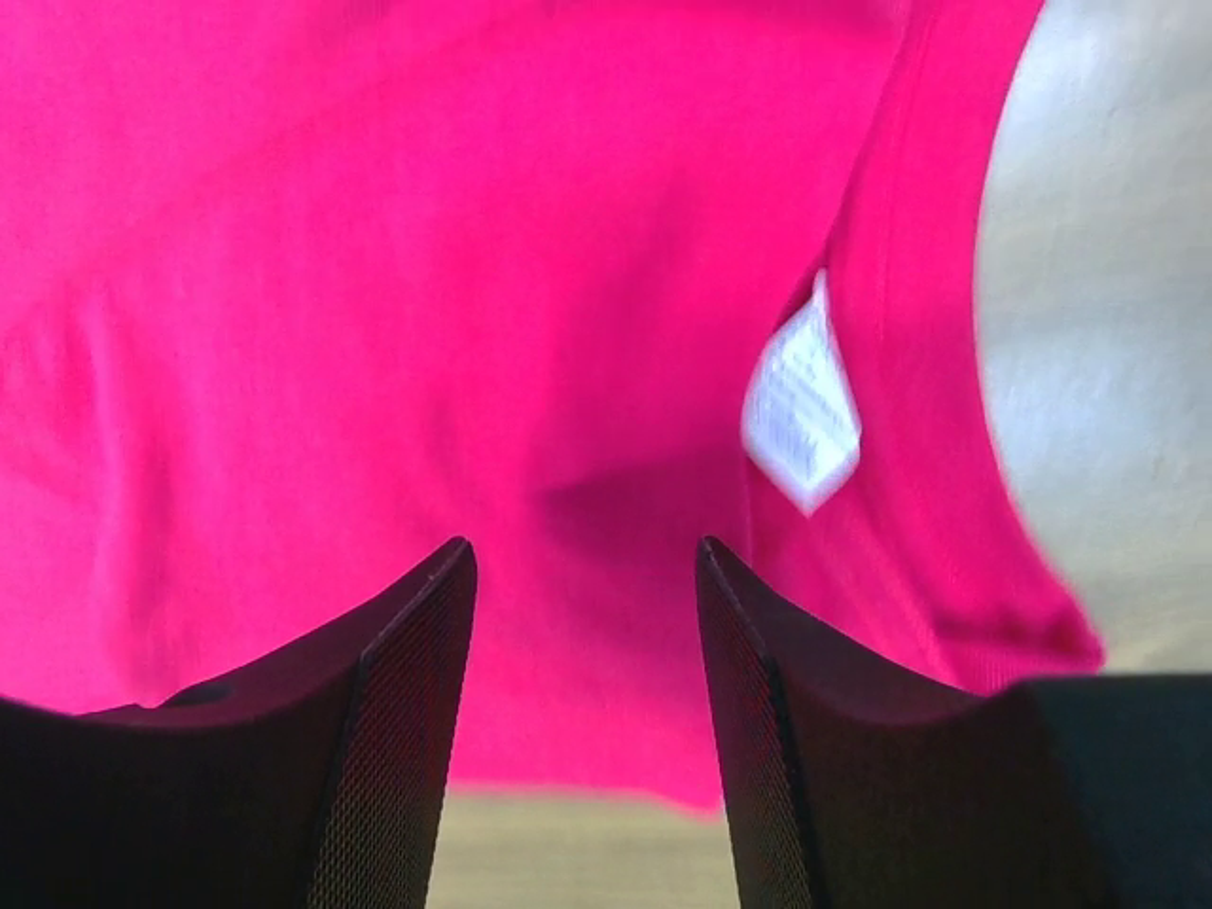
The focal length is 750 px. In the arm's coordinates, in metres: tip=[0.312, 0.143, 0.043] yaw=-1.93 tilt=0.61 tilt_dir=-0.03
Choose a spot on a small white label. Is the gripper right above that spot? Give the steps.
Small white label: at (802, 430)
Spot straight below the gripper: (609, 511)
Offset right in the picture ≈ 0.042 m
Offset up in the picture ≈ 0.025 m
Picture right, in the arm's axes = (cos(yaw), sin(yaw)) = (cos(-1.93), sin(-1.93)) = (-0.352, -0.936)
Picture up, in the arm's axes = (-sin(yaw), cos(yaw)) = (0.936, -0.352)
Move = offset right × picture right + offset up × picture up = 0.042 × (-0.352, -0.936) + 0.025 × (0.936, -0.352) = (0.009, -0.048) m
New position = tip + move = (0.312, 0.143) + (0.009, -0.048) = (0.321, 0.095) m
Distance to move = √(0.009² + (-0.048)²) = 0.049 m
Lined up (within 0.02 m)? 0.049 ≥ 0.02, so no
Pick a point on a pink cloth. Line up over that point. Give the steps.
Pink cloth: at (372, 283)
Spot straight below the gripper: (609, 511)
Offset right in the picture ≈ -0.052 m
Offset up in the picture ≈ 0.052 m
Picture right, in the arm's axes = (cos(yaw), sin(yaw)) = (cos(-1.93), sin(-1.93)) = (-0.352, -0.936)
Picture up, in the arm's axes = (-sin(yaw), cos(yaw)) = (0.936, -0.352)
Move = offset right × picture right + offset up × picture up = -0.052 × (-0.352, -0.936) + 0.052 × (0.936, -0.352) = (0.067, 0.030) m
New position = tip + move = (0.312, 0.143) + (0.067, 0.030) = (0.379, 0.173) m
Distance to move = √(0.067² + 0.030²) = 0.073 m
Lined up before the move (within 0.02 m)? 0.073 ≥ 0.02, so no
